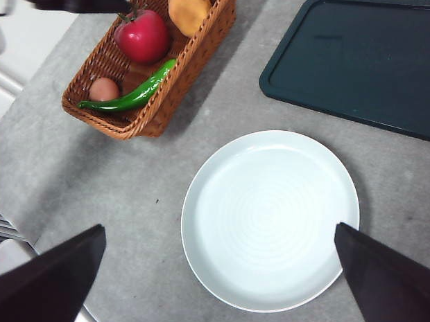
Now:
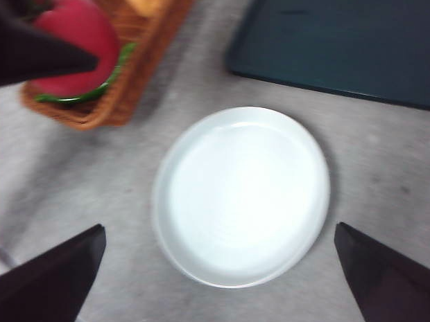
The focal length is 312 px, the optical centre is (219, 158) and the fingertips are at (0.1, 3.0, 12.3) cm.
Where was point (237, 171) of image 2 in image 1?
[266, 193]
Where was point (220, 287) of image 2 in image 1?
[242, 309]
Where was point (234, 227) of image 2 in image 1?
[260, 250]
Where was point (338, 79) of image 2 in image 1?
[374, 110]
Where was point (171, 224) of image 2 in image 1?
[197, 239]
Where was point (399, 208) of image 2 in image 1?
out of view
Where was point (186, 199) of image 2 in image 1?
[213, 215]
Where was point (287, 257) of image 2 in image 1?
[313, 288]
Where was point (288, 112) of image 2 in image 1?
[321, 139]
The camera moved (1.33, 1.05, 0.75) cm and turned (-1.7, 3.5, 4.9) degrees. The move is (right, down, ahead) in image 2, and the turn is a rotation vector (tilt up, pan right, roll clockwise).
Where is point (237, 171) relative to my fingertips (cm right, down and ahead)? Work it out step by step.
Match in image 1: (266, 193)
Lens distortion: small
With the camera's turn undone = (266, 193) rotated by (1.7, -3.5, -4.9) degrees = (249, 180)
Parallax in x = 249 - 237 = 12 px
Pixels from centre = 249 - 219 = 30 px
Depth = (focal length * move right - pixels from centre * move ahead) / parallax = (312 * 1.33 - 30 * 0.75) / 12 = (414.96 - 22.5) / 12 = 392.46 / 12 = 32.7 cm
Right of the camera = (x - centre x) * depth / focal length = (237 - 219) * 32.7 / 312 = 1.9 cm
Down from the camera = (y - centre y) * depth / focal length = (171 - 158) * 32.7 / 312 = 1.4 cm
Offset = (right, down, depth) - fingertips = (1.9, 1.4, 32.7) - (0.1, 3.0, 12.3) = (1.8, -1.6, 20.4) cm
If I closed now, would that point be between the fingertips? no
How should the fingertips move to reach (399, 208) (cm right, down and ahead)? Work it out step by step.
Match in image 1: out of view, so can't triangulate
Depth by eye: about 26.5 cm
Right of the camera: about 15.1 cm
Down from the camera: about 4.3 cm
Offset = (right, down, depth) - fingertips = (15.1, 4.3, 26.5) - (0.1, 3.0, 12.3) = (15.0, 1.3, 14.2) cm
If I closed now, would that point be between the fingertips? no
